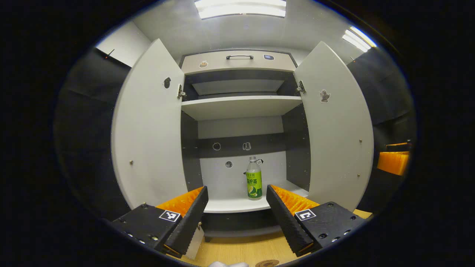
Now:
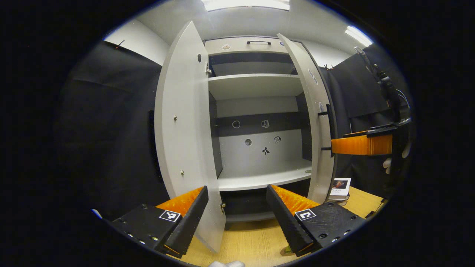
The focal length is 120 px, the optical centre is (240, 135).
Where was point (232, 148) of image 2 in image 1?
[213, 170]
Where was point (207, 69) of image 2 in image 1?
[181, 92]
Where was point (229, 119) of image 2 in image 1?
[210, 141]
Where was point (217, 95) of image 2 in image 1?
[197, 116]
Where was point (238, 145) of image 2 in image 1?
[218, 167]
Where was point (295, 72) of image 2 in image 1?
[282, 89]
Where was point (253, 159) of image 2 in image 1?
[234, 181]
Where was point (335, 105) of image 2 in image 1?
hidden
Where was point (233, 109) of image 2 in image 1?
[213, 131]
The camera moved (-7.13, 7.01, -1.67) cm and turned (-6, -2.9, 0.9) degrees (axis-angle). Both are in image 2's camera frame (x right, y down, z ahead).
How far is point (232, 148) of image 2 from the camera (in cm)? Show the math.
In image 1: (213, 170)
Lens distortion: too large to triangulate
Depth: about 65.5 cm
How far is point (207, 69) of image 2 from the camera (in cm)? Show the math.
In image 1: (181, 92)
Lens distortion: too large to triangulate
Depth: about 36.5 cm
